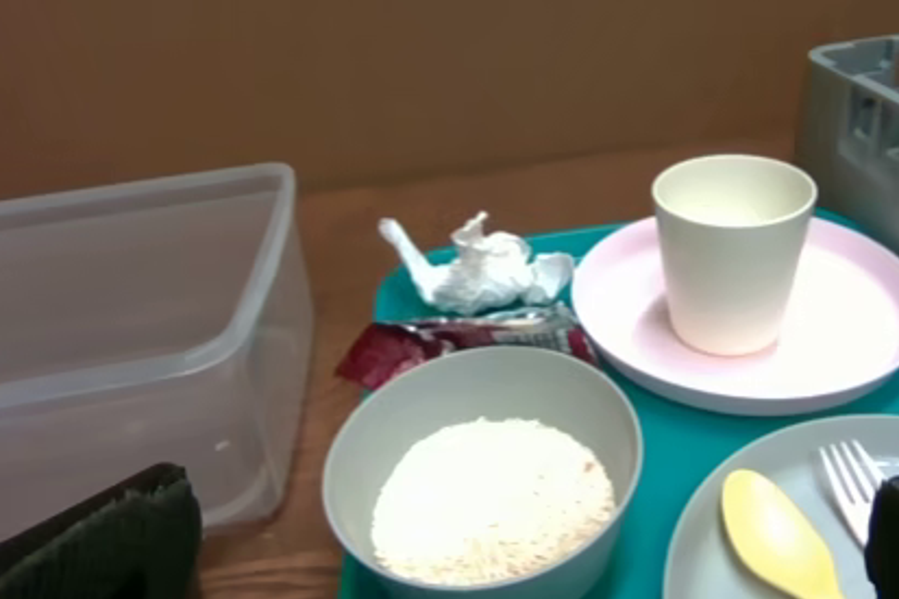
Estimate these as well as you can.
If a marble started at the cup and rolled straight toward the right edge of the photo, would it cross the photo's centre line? No
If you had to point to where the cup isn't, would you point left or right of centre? Left
